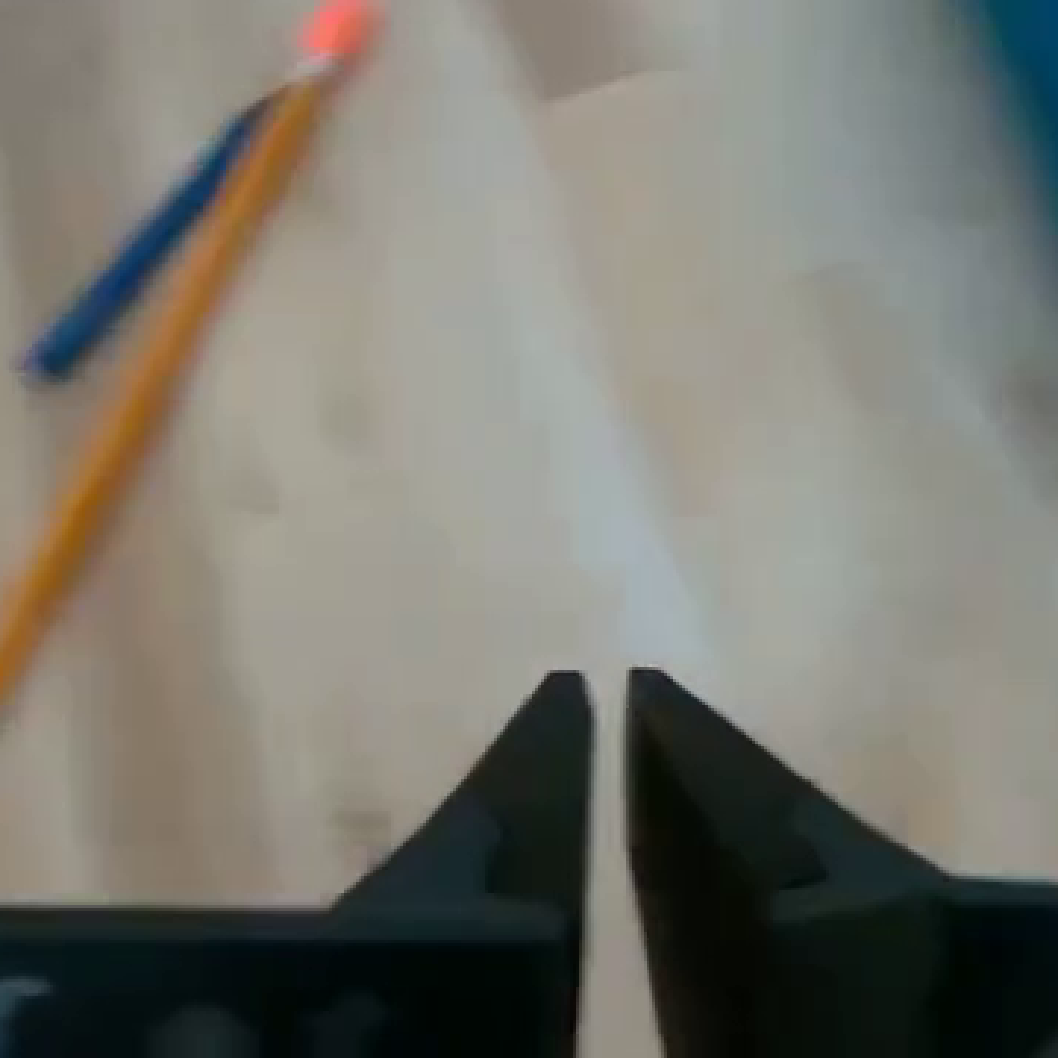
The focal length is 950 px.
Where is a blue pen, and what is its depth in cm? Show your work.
Location: (110, 295)
Opposite edges: (36, 379), (248, 138)
Apparent span = sqrt((248 - 36)**2 + (379 - 138)**2) = 321 px
Actual span ~ 7.6 cm
Distance = focal length * actual span / apparent span = 950 * 7.6 / 321 = 22.5 cm
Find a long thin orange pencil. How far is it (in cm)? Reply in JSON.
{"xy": [201, 295], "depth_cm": 21.8}
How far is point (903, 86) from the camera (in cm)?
21.5
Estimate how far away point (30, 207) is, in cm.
23.5
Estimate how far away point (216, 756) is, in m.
0.20
